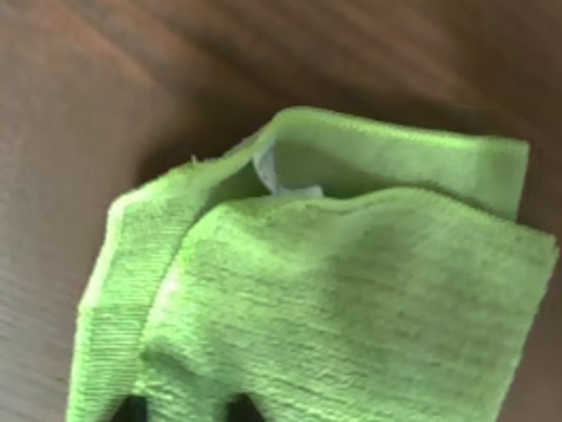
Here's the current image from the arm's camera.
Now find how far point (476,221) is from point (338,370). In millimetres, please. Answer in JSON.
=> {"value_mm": 76}
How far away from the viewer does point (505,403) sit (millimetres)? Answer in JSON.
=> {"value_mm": 323}
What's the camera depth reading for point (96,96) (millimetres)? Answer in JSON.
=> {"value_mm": 249}
